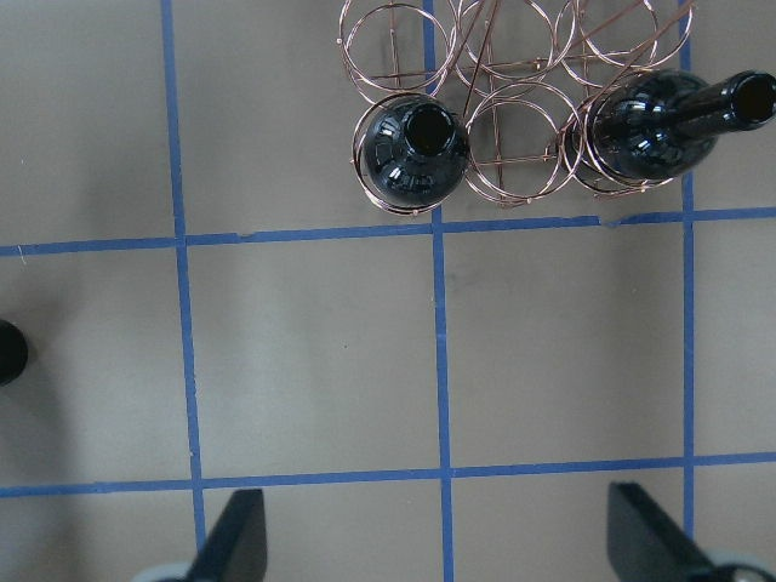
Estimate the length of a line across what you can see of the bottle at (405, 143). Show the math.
True size ≈ 6.9 cm
Edge pixels: (377, 115), (451, 190)
Apparent size = sqrt((451 - 377)^2 + (190 - 115)^2) = 105 px
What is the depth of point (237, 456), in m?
0.549
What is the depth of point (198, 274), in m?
0.535
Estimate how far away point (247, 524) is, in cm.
12.8
